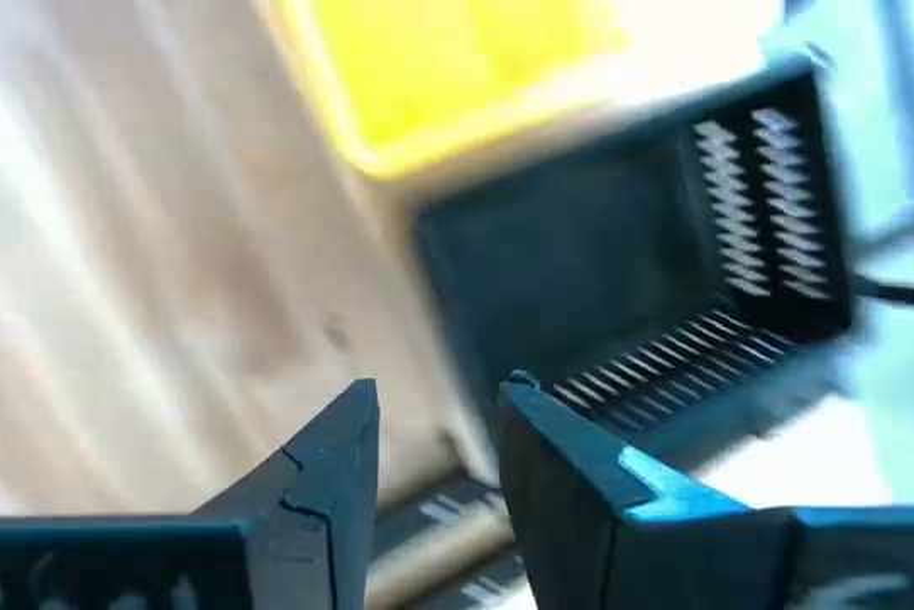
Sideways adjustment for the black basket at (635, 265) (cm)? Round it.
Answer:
13 centimetres to the right to line up with the black basket at (635, 265).
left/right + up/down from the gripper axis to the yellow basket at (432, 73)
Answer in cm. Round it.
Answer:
The sideways and vertical offset from the gripper's axis to the yellow basket at (432, 73) is 1 centimetre to the right and 7 centimetres up.
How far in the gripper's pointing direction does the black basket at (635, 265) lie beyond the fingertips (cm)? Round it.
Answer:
20 centimetres.
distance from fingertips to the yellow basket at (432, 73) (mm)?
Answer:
It's 207 millimetres.
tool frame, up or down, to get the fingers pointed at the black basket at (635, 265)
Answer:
To aim directly at the black basket at (635, 265), the end effector must shift, in its own frame, down.
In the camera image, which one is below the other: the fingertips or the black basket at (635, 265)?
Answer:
The fingertips appear below the black basket at (635, 265) in the camera image.
